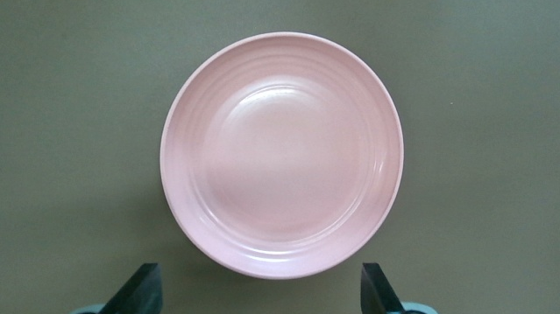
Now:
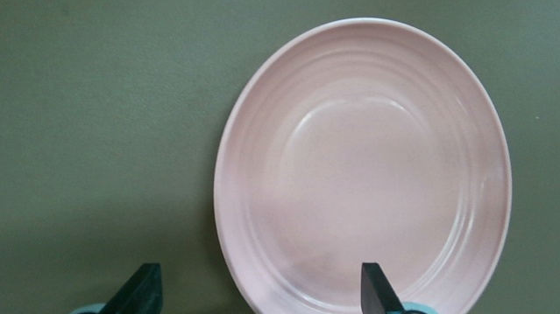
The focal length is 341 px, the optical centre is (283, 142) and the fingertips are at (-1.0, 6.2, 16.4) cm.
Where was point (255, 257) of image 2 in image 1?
[198, 208]
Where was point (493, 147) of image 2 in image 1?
[392, 130]
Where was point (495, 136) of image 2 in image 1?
[393, 122]
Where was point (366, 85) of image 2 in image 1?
[290, 80]
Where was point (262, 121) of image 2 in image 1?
[201, 109]
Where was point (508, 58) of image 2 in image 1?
[428, 53]
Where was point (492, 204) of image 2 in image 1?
[389, 172]
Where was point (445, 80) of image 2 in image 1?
[355, 77]
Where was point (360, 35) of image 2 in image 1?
[282, 44]
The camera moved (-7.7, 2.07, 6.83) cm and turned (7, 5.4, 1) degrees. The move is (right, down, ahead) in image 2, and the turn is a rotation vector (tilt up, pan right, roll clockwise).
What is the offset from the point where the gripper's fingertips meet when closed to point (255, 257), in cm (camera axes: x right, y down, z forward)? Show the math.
Same point in image 1: (198, 208)
Lens distortion: small
With the camera's turn undone = (198, 208) rotated by (-7, -5.4, -1) degrees = (161, 257)
Parallax in x = 161 - 255 = -94 px
Pixels from centre = 161 - 283 = -122 px
Depth = (focal length * move right - pixels from centre * move ahead) / parallax = (341 * (-7.7) - (-122) * 6.83) / (-94) = (-2625.7 - (-833.26)) / (-94) = -1792.44 / (-94) = 19.1 cm
Right of the camera = (x - centre x) * depth / focal length = (255 - 283) * 19.1 / 341 = -1.6 cm
Down from the camera = (y - centre y) * depth / focal length = (257 - 142) * 19.1 / 341 = 6.4 cm
Offset = (right, down, depth) - fingertips = (-1.6, 6.4, 19.1) - (-1.0, 6.2, 16.4) = (-0.6, 0.2, 2.7) cm
If I closed now, would that point be between the fingertips? no
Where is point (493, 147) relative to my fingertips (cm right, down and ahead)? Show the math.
Same point in image 1: (392, 130)
Lens distortion: small
With the camera's turn undone = (392, 130) rotated by (-7, -5.4, -1) degrees = (358, 170)
Parallax in x = 358 - 493 = -135 px
Pixels from centre = 358 - 283 = 75 px
Depth = (focal length * move right - pixels from centre * move ahead) / parallax = (341 * (-7.7) - 75 * 6.83) / (-135) = (-2625.7 - 512.25) / (-135) = -3137.95 / (-135) = 23.2 cm
Right of the camera ~ 14.5 cm
Down from the camera ~ 0.3 cm
Offset = (right, down, depth) - fingertips = (14.5, 0.3, 23.2) - (-1.0, 6.2, 16.4) = (15.5, -5.9, 6.8) cm
If I closed now, would that point be between the fingertips? no
